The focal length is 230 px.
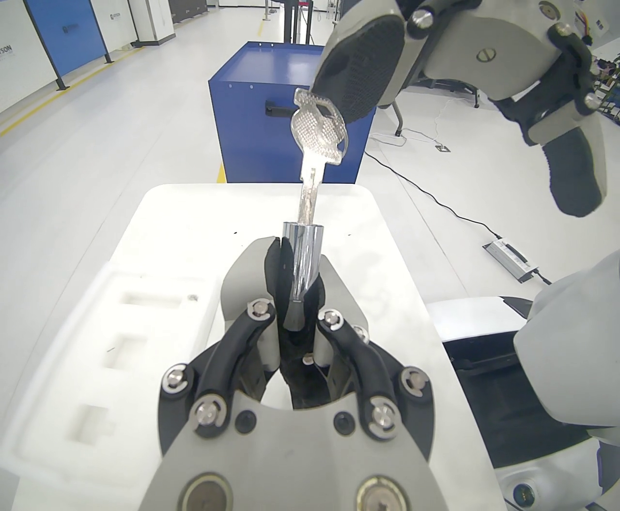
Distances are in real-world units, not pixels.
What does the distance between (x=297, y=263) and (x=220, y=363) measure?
5.4cm

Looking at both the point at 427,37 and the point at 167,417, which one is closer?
the point at 167,417

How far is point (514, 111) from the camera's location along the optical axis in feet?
0.375

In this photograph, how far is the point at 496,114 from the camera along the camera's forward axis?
3.115m

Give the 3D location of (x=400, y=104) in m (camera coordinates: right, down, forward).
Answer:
(1.366, -2.046, 2.965)

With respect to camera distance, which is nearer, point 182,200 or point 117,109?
point 182,200

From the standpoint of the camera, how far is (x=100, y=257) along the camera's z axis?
116.7 cm

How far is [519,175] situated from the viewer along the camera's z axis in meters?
2.037

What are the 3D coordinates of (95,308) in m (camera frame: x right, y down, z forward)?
(-0.312, 0.076, 0.344)

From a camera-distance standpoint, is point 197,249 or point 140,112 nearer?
point 197,249

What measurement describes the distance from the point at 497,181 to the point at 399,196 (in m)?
1.046

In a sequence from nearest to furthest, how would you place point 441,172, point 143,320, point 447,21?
point 447,21, point 143,320, point 441,172

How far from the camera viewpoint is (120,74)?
313.1 centimetres

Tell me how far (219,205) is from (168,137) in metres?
1.950

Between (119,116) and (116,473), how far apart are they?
121.25 inches

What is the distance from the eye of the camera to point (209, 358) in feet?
0.253

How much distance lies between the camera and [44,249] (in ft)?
3.842

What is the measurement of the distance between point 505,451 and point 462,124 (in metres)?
3.397

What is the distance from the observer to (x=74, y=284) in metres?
1.060

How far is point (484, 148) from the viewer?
2323 millimetres

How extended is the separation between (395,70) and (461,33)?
3.5 centimetres

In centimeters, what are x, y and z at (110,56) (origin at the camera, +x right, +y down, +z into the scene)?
(-338.2, -368.7, 380.6)

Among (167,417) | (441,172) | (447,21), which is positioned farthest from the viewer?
(441,172)
